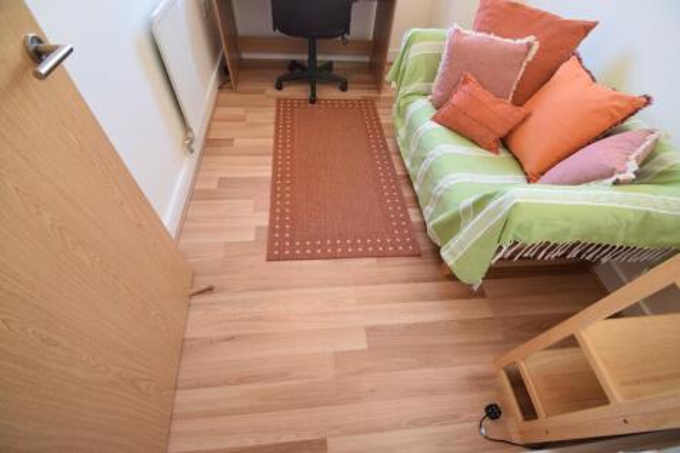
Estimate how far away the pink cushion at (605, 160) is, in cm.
127.9
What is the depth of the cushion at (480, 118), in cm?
151.1
